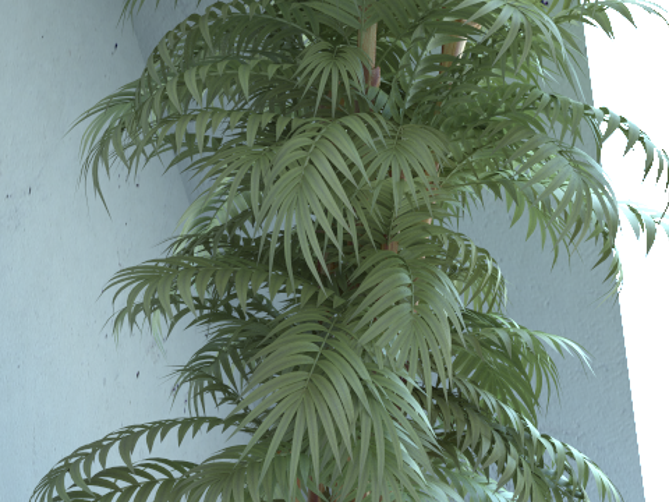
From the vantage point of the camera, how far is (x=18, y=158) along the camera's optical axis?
2692 millimetres

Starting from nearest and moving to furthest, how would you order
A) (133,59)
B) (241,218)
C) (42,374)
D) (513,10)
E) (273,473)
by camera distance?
(513,10) < (273,473) < (241,218) < (42,374) < (133,59)

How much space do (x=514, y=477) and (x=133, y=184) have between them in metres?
1.53

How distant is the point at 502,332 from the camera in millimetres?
1835

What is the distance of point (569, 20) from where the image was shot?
1.77 meters

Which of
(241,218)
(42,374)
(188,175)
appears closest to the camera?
(241,218)

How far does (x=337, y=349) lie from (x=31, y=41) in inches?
57.6

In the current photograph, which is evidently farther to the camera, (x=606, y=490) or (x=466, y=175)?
(x=466, y=175)

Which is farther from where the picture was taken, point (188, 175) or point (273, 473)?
point (188, 175)

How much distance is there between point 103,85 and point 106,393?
0.76m

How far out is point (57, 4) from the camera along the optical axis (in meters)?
2.76

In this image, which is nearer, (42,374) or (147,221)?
(42,374)

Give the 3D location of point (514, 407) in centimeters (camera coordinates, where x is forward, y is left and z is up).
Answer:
(201, -28, -25)

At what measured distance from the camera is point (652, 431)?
317 centimetres

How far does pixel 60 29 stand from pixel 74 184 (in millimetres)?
362

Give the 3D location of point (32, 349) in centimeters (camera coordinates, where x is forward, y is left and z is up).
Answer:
(278, 69, -23)

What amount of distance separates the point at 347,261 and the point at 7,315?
113 cm

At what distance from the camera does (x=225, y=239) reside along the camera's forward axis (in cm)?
196

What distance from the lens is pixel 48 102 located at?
276cm

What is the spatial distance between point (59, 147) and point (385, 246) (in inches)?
48.6

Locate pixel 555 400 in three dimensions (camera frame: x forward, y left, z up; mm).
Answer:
(3097, -534, -364)

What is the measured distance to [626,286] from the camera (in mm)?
2877

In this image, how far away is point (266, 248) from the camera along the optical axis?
6.40 feet
